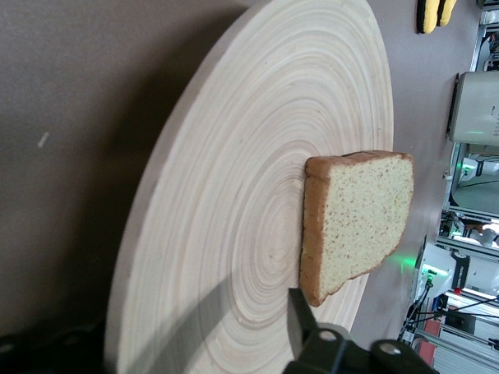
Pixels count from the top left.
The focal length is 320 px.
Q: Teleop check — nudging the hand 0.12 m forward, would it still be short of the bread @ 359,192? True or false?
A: False.
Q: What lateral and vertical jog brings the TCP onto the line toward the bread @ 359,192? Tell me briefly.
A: It needs 0.106 m to the right and 0.045 m up.
